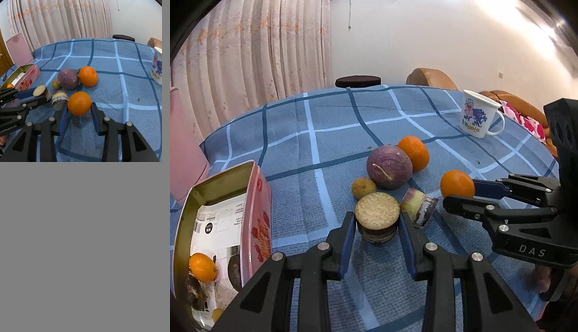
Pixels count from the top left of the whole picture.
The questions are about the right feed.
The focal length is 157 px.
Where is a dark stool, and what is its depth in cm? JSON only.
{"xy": [358, 81], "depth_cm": 168.2}
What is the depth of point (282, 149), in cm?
23.9
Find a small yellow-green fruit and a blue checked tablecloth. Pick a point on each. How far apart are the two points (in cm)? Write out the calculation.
Small yellow-green fruit: pixel (363, 188), depth: about 15.9 cm
Blue checked tablecloth: pixel (323, 120), depth: about 29.9 cm
Gap in the image plane: about 16.0 cm
Depth gap = 29.9 - 15.9 = 14.0 cm
Distance = sqrt(gap in the image plane^2 + depth gap^2) = sqrt(16.0^2 + 14.0^2) = 21.3 cm
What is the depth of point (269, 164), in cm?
21.2
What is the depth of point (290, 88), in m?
1.246
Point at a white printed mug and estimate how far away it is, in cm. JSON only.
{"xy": [477, 115], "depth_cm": 27.4}
